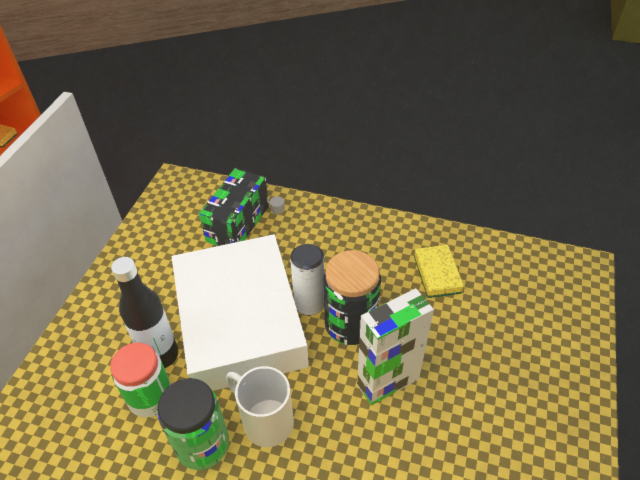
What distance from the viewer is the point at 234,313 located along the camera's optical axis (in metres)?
0.953

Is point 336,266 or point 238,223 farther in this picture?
point 238,223

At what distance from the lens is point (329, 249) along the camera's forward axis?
1126 millimetres

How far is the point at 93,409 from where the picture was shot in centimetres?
92.2

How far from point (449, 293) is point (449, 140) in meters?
1.585

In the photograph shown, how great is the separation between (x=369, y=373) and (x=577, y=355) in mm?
361

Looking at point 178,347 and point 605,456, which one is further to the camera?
point 178,347

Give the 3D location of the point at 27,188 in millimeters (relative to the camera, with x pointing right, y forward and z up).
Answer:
(-572, 1172, 101)

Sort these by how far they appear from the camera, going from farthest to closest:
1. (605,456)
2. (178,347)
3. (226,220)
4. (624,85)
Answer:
(624,85)
(226,220)
(178,347)
(605,456)

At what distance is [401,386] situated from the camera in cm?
92.6

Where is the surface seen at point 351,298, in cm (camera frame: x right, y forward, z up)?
(4.7, 88.9, -8.7)

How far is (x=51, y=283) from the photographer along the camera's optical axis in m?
1.306

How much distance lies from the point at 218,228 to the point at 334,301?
0.985ft

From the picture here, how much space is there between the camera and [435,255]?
1.080 meters

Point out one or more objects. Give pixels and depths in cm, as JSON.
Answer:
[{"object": "bottle", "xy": [144, 312], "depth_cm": 85.8}, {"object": "jar", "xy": [193, 423], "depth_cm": 76.2}]

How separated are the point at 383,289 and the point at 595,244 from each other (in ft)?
4.487

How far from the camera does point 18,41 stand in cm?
291.0

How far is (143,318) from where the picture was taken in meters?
0.861
